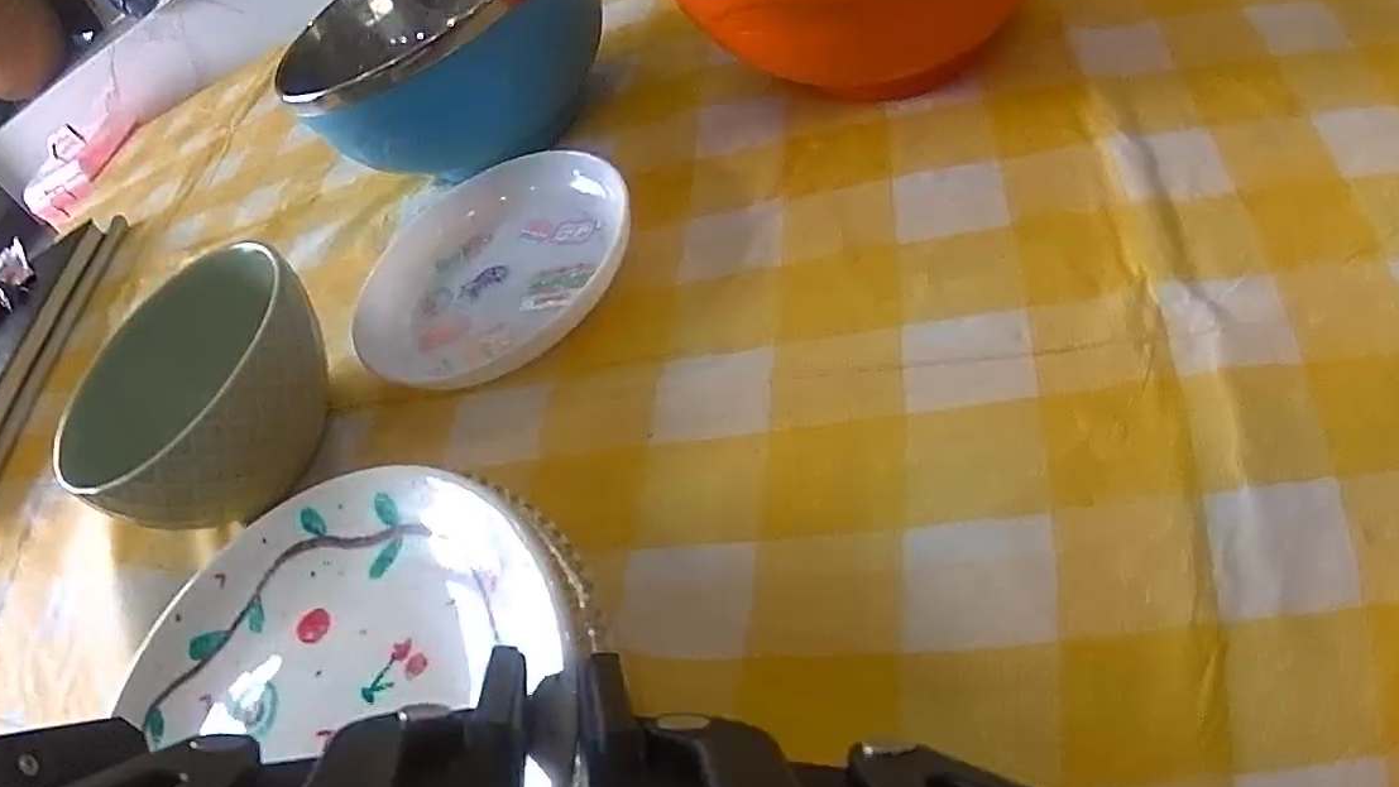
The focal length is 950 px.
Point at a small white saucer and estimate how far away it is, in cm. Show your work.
Pixel: (517, 252)
Edge pixels: (364, 363), (623, 183)
Apparent size = sqrt((623 - 364)**2 + (363 - 183)**2) = 315 px
True size ~ 9.8 cm
Depth = focal length * true size / apparent size = 950 * 9.8 / 315 = 29.6 cm
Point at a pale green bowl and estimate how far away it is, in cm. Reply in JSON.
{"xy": [173, 462], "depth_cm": 24.3}
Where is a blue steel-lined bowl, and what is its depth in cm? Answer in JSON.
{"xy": [446, 63], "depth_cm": 28.4}
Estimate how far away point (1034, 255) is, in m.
0.209
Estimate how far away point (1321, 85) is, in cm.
18.7
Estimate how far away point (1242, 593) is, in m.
0.141
